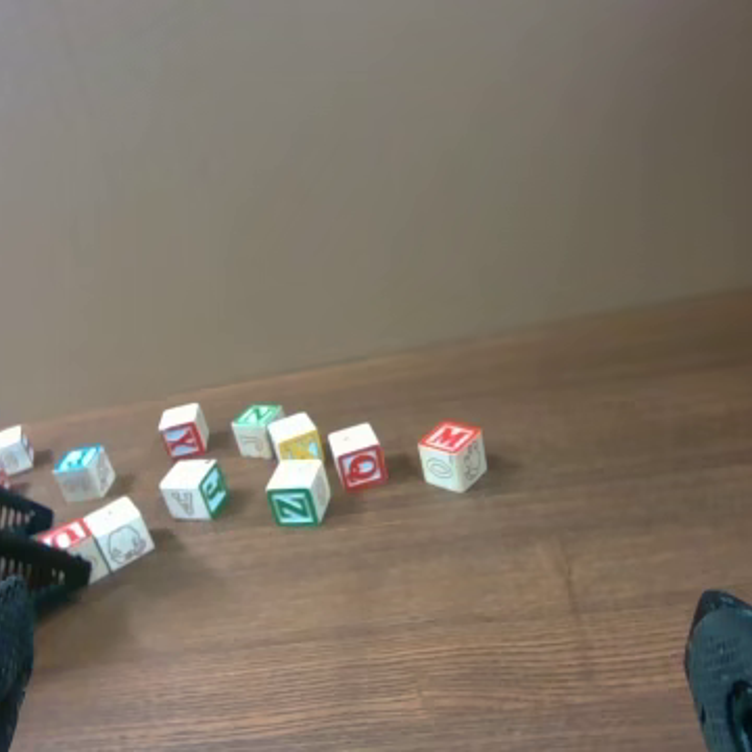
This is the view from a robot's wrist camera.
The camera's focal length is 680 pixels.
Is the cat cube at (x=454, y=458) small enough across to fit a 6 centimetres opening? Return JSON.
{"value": true}
